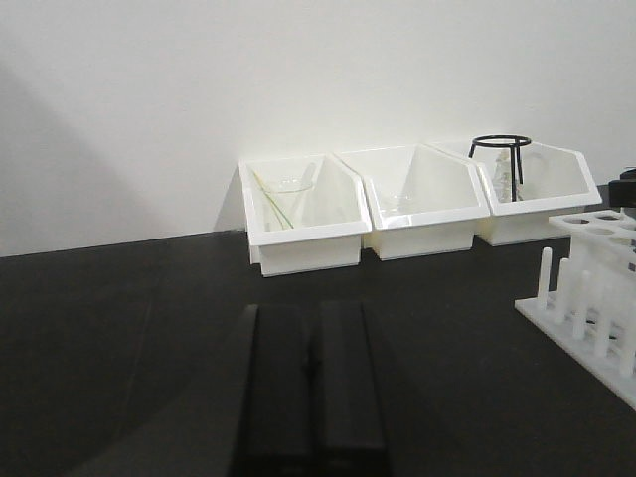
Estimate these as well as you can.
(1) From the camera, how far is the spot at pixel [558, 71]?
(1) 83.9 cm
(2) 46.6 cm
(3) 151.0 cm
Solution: (1) 83.9 cm
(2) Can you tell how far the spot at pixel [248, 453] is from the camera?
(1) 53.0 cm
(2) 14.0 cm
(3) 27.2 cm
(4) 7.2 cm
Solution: (4) 7.2 cm
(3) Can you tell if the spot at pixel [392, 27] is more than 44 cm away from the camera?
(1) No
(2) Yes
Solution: (2) Yes
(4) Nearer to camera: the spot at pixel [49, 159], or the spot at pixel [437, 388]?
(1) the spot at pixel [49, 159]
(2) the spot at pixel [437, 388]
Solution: (2) the spot at pixel [437, 388]
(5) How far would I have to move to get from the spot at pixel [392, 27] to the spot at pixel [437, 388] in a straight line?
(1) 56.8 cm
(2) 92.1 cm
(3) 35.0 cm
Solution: (1) 56.8 cm
